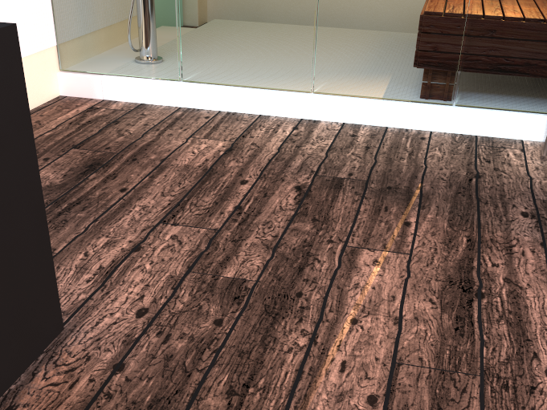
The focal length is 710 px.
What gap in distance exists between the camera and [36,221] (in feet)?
5.36

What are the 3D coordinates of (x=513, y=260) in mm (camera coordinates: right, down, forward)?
(763, 176, 2240)

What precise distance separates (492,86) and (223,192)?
4.77ft

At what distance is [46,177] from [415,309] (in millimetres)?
1561

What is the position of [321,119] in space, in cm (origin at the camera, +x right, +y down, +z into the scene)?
(24, -42, 356)

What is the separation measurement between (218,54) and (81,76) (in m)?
0.76

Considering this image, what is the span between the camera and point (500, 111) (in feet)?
11.0

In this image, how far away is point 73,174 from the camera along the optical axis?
9.23ft

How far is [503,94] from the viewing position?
332 centimetres

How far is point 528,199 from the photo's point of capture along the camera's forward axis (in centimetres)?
270

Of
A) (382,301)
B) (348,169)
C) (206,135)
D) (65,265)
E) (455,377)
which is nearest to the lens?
(455,377)

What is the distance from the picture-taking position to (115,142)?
318 centimetres

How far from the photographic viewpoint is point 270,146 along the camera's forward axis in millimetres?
3184

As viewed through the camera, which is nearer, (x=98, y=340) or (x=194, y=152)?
(x=98, y=340)

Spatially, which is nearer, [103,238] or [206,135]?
[103,238]

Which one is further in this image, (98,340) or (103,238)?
(103,238)

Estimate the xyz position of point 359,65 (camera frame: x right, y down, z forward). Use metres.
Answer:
(0.41, -0.67, 3.43)

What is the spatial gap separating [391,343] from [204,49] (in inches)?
86.3

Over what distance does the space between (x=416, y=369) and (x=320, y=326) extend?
284mm

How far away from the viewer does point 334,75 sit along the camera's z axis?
137 inches

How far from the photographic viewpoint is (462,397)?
162 cm

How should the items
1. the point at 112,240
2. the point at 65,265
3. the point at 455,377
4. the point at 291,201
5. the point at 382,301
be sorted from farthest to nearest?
the point at 291,201, the point at 112,240, the point at 65,265, the point at 382,301, the point at 455,377

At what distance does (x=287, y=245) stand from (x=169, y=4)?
5.73 feet
